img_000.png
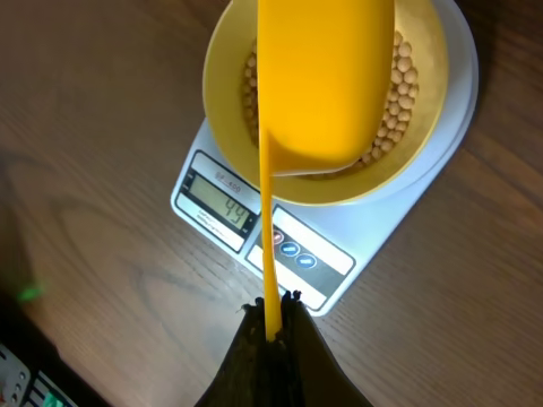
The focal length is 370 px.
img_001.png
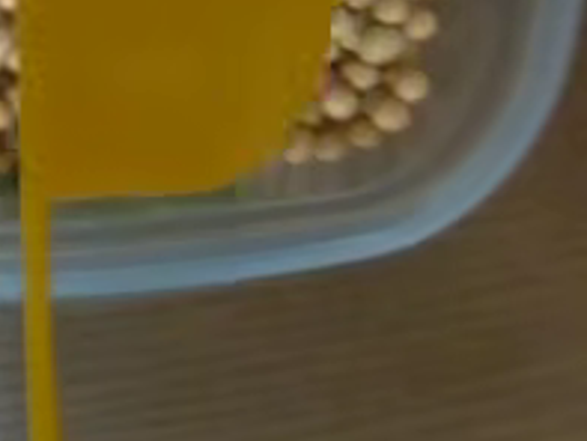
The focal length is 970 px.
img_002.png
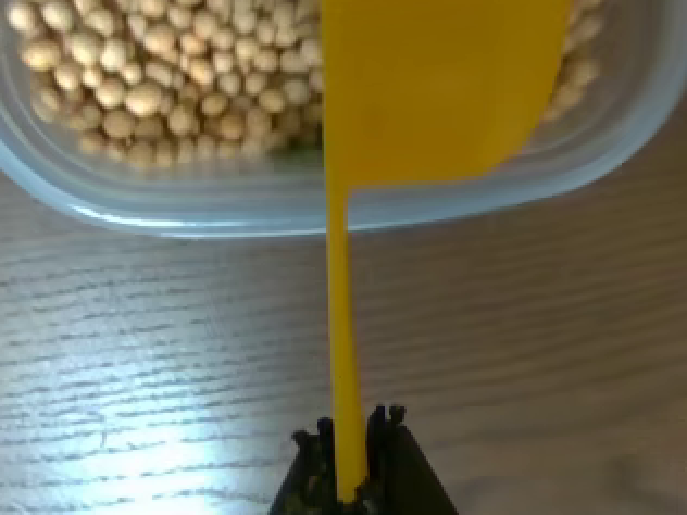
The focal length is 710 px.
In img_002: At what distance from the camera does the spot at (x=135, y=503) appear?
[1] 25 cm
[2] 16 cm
1

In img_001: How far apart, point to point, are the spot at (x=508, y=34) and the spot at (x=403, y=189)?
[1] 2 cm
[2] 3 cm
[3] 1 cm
2

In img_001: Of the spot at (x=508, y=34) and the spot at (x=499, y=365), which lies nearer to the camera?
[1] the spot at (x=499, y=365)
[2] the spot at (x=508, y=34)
2

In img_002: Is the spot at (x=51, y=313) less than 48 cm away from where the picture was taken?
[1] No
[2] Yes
2

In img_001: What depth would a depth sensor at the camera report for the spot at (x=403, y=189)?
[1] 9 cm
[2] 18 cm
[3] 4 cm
2

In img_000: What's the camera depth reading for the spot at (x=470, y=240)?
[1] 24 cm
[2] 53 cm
1

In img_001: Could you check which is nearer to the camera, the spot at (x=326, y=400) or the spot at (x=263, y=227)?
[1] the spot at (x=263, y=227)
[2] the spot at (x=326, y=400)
1

